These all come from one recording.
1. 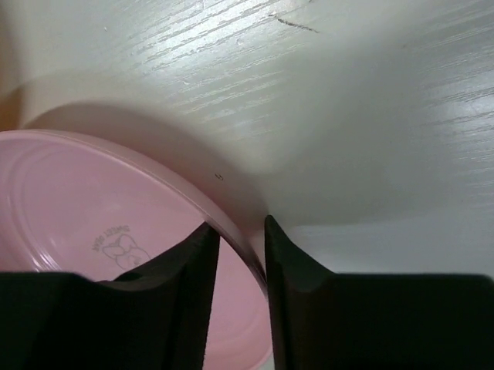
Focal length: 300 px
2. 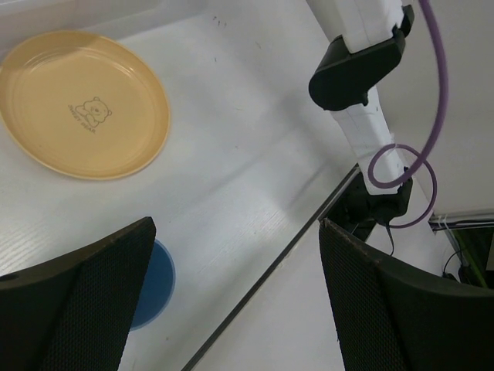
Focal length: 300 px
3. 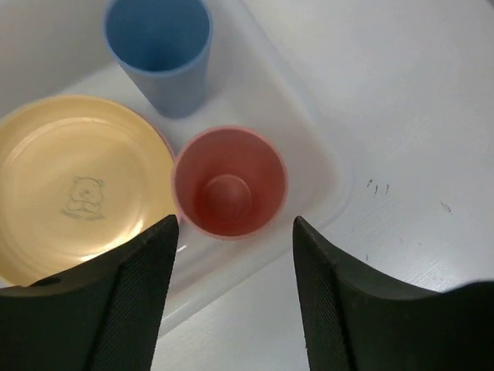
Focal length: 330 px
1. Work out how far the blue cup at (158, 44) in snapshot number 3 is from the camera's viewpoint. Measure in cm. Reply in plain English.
Somewhere near 31.5 centimetres.
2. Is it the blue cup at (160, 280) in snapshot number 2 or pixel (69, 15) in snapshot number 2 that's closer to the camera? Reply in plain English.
The blue cup at (160, 280) in snapshot number 2, I think.
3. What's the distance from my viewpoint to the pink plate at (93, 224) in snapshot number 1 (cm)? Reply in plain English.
16.4 centimetres, roughly.
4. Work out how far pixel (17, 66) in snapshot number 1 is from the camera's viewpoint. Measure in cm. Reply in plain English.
13.6 centimetres, roughly.
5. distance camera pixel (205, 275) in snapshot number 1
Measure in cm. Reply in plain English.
Maybe 10.4 centimetres.
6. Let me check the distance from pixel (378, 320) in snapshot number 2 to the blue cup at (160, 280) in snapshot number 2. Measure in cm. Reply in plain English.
Estimated: 25.8 centimetres.
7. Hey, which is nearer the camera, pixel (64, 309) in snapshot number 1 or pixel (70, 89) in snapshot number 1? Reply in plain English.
That's pixel (64, 309) in snapshot number 1.
